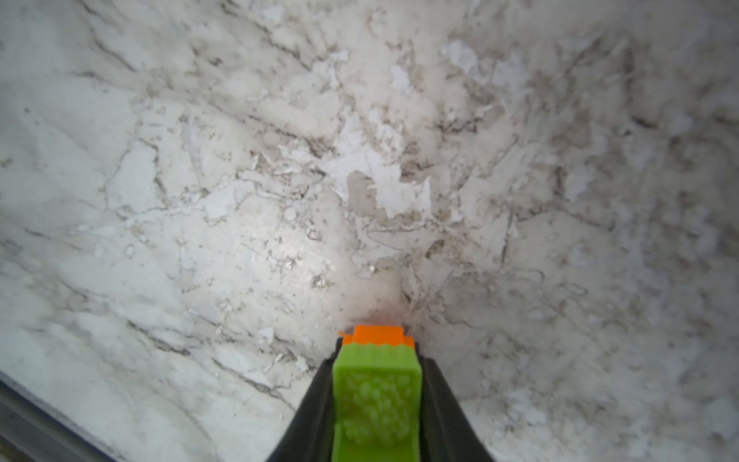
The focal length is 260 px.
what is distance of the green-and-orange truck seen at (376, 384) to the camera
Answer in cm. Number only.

7.7

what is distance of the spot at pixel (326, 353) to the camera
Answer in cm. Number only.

10.5

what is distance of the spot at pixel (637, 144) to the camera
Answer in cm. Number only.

8.2

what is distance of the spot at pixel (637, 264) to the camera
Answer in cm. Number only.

8.8

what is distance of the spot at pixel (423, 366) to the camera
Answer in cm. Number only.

9.0

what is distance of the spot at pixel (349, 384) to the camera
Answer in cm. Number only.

7.7

